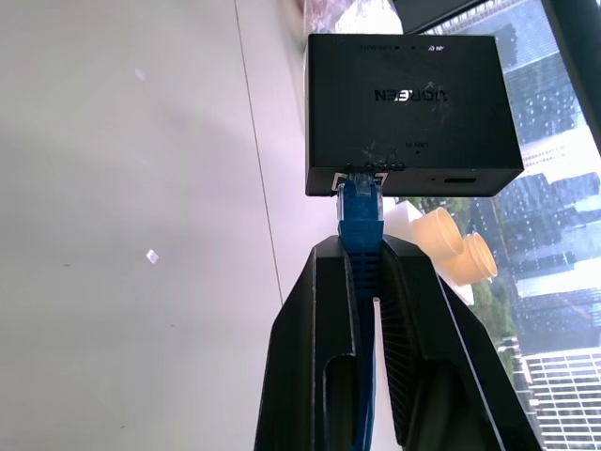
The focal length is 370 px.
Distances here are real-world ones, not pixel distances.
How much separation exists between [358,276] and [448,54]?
0.07 metres

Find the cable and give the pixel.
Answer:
[360,212]

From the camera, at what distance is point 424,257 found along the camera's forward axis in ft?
0.27

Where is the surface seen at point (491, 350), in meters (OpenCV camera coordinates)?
(0.034, 0.022, 0.063)

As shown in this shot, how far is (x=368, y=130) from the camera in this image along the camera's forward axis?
0.310 ft

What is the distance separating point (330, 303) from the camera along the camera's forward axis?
68 millimetres

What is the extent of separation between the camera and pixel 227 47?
332 millimetres

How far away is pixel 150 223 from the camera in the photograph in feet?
0.63

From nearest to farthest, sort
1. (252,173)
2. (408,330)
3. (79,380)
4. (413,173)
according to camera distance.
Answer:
(408,330) → (413,173) → (79,380) → (252,173)

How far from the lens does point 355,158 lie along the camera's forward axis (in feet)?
0.30

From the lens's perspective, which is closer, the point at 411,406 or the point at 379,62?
the point at 411,406

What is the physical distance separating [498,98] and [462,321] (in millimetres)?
65

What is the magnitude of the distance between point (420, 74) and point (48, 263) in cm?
14.4

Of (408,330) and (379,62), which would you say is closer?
(408,330)

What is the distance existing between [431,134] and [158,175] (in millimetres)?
159

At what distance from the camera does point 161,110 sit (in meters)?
0.23

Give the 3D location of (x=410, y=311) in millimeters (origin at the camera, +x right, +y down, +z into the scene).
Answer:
(20, 15, 65)

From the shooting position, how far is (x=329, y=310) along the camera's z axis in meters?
0.07
